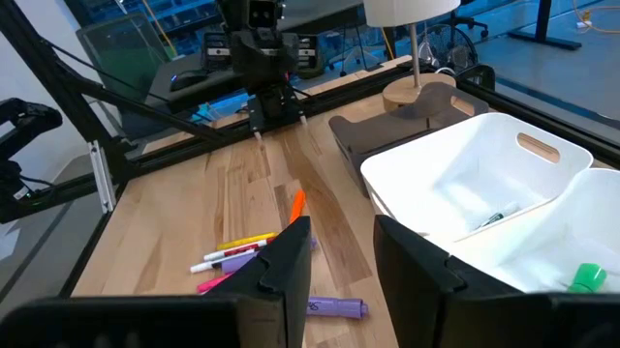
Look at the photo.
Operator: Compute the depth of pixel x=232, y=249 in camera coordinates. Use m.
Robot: I'd say 0.415 m.
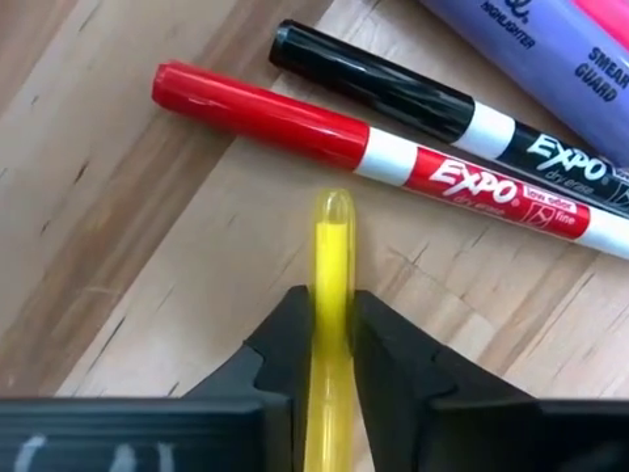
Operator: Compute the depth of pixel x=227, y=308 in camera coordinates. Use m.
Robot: I'd say 0.097 m.
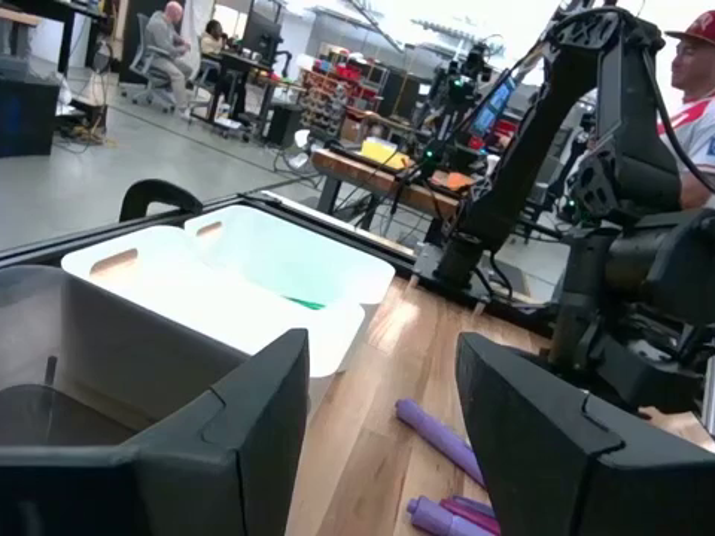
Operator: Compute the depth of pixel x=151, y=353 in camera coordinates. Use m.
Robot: I'd say 0.314 m.
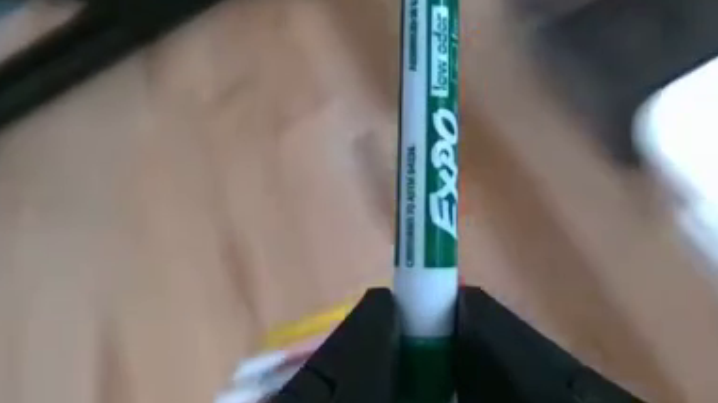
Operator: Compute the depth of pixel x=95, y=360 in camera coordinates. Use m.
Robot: I'd say 0.390 m.
